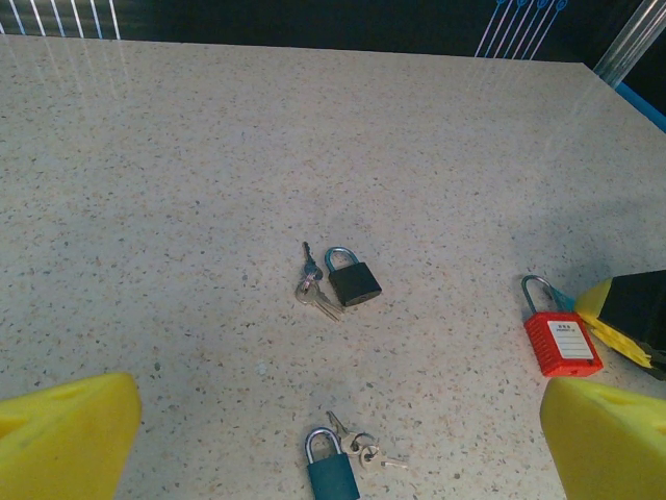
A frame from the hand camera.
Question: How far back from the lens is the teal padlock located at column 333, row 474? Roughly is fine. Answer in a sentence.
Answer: Its depth is about 22 cm.

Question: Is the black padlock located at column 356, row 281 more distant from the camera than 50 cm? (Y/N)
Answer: N

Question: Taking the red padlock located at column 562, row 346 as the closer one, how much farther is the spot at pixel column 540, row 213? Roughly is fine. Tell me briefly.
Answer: Just about 12 cm.

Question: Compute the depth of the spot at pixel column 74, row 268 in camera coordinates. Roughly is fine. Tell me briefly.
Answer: Roughly 28 cm.

